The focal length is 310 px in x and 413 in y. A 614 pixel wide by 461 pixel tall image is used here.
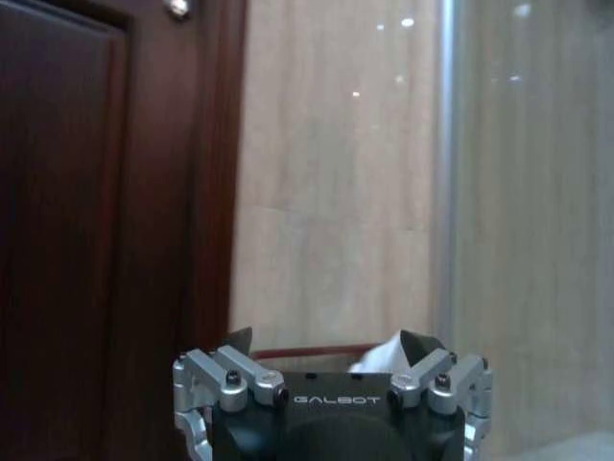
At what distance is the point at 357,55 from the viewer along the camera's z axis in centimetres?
70.4

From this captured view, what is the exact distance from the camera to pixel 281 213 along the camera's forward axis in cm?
61.6

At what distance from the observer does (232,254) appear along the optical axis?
0.562 m

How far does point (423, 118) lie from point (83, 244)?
29.99 inches

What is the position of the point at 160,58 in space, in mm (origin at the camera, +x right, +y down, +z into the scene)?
(-302, -265, 625)

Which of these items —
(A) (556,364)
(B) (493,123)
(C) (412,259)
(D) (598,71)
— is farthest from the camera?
(D) (598,71)

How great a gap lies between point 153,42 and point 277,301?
17.88 inches

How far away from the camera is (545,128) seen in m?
1.178

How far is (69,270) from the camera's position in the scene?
562 millimetres

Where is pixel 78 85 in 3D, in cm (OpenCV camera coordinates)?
(-42.3, -20.2, 56.6)

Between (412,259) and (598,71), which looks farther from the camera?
(598,71)

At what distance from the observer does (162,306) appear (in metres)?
0.623

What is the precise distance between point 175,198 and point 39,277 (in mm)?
243

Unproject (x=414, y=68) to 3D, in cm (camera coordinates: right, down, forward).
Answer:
(25.4, -30.8, 77.4)

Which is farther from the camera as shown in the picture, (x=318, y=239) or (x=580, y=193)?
(x=580, y=193)

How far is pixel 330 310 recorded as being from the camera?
0.654 meters

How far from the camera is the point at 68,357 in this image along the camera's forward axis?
56.0 cm

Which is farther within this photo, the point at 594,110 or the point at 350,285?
the point at 594,110

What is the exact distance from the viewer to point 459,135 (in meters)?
0.772

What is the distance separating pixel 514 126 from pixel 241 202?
93.5 cm

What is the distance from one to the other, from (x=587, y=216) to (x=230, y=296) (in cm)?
130.9

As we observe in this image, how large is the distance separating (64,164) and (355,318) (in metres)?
0.594

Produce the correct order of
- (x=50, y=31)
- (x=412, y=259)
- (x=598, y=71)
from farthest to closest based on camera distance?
(x=598, y=71) → (x=412, y=259) → (x=50, y=31)
